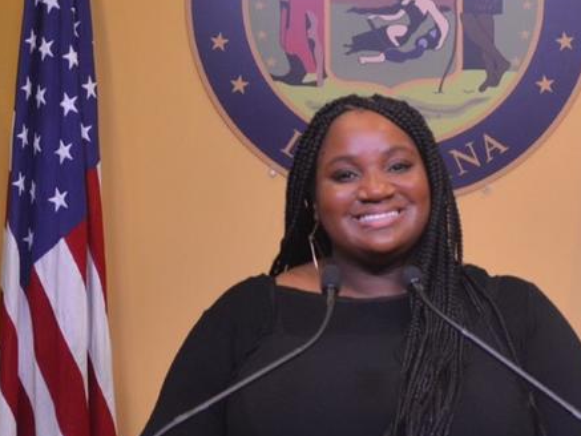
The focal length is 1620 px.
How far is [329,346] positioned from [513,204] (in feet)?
4.19

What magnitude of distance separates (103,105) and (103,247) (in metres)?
0.36

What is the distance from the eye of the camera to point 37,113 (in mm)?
3471

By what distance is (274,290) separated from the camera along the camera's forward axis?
2.49 meters

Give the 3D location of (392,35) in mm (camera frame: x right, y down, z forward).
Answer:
(226, -403, 3557)

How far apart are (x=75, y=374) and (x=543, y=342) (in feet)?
4.25

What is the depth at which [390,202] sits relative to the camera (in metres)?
2.45

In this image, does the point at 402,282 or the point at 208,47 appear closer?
the point at 402,282

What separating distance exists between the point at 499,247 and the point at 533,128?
0.27m

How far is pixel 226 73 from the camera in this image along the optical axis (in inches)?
141

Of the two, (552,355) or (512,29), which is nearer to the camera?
(552,355)

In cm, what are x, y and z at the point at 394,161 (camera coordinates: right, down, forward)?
(16, -9, 249)

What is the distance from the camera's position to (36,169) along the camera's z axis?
3.46 metres

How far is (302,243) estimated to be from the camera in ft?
8.60

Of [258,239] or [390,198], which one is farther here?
[258,239]

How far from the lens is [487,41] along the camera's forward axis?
354 centimetres

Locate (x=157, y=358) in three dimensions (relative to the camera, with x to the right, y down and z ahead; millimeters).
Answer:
(-291, 307, 3602)

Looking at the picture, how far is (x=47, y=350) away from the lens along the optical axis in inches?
134

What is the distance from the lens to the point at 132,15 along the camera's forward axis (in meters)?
3.65

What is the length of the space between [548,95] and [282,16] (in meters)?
0.61

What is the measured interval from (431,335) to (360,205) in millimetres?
240
